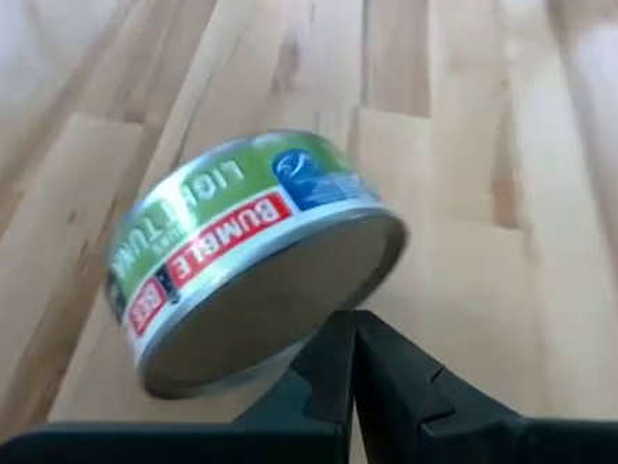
To center on the green-labelled tuna tin at x=258, y=244, the arm must translate left.
